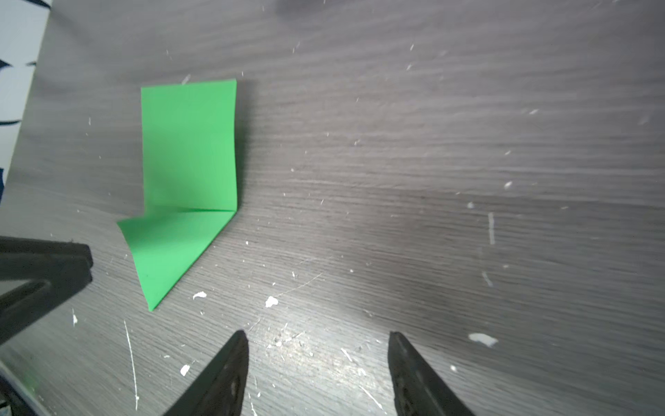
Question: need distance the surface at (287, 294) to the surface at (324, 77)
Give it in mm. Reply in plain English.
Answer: The segment joining the surface at (287, 294) and the surface at (324, 77) has a length of 162 mm.

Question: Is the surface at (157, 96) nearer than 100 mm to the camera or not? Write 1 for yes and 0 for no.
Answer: 0

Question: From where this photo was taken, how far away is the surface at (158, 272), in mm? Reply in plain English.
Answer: The depth of the surface at (158, 272) is 213 mm.

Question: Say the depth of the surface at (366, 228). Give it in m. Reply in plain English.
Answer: The distance from the camera to the surface at (366, 228) is 0.158 m.

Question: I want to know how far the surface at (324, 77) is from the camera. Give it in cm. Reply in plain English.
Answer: The surface at (324, 77) lies at roughly 18.8 cm from the camera.

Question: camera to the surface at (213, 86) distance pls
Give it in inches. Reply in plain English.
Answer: From the viewpoint of this photo, the surface at (213, 86) is 7.7 in away.

